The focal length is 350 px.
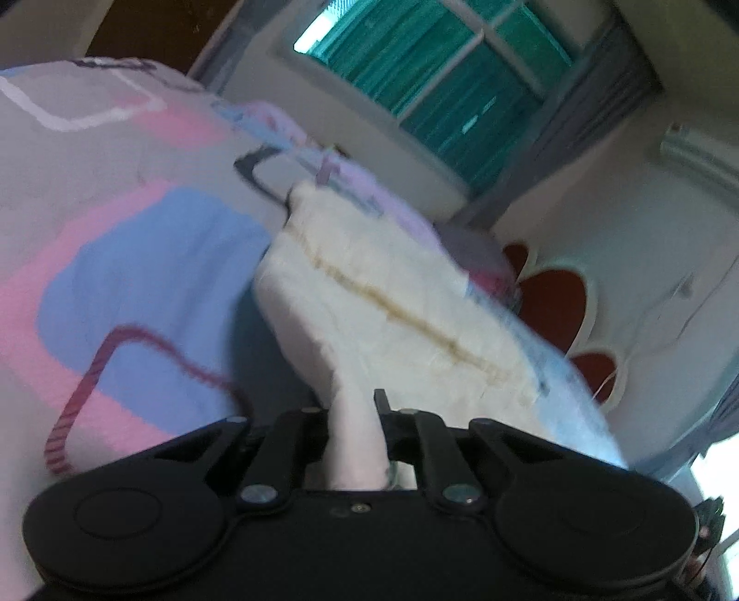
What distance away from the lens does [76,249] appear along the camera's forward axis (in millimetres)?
165

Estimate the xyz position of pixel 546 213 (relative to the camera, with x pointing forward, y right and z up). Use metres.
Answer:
(2.194, 1.351, 0.727)

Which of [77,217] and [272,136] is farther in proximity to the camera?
[272,136]

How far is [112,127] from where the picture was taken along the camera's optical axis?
0.262 meters

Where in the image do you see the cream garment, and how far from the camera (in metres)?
[370,286], 0.378 metres

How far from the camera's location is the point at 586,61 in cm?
141.2

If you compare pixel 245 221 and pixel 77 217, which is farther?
pixel 245 221

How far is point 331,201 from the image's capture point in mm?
483

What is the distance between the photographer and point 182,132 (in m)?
0.370

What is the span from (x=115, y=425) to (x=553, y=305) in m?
2.021

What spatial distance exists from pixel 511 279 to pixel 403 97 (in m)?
1.251

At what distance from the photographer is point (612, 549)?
0.035 meters

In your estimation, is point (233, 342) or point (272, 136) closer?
point (233, 342)

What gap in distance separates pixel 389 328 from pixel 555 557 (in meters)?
0.309

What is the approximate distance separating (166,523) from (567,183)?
8.910ft

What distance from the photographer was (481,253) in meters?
1.867

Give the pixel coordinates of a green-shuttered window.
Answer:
(444, 69)

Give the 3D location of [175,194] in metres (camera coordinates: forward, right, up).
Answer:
(0.281, -0.180, 0.113)

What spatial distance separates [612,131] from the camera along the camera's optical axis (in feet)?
5.788
